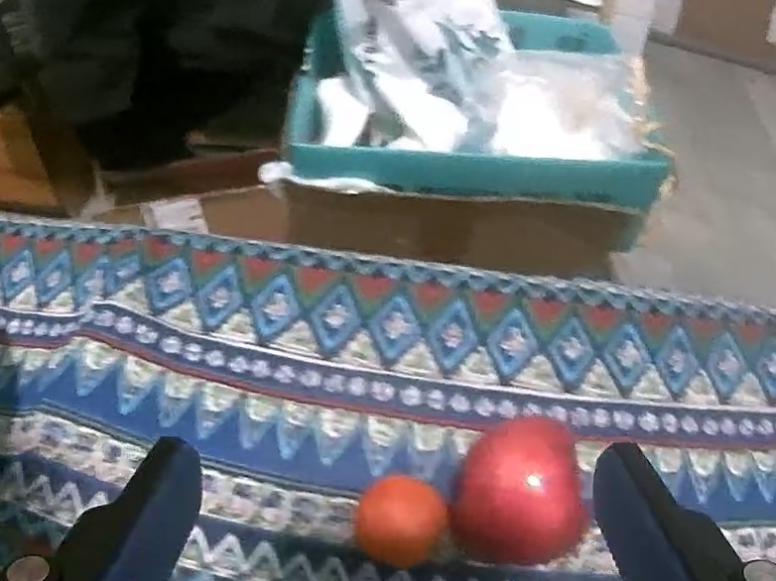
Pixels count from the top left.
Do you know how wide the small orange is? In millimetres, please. 45 mm
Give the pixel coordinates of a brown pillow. Not in frame
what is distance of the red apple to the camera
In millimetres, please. 251 mm
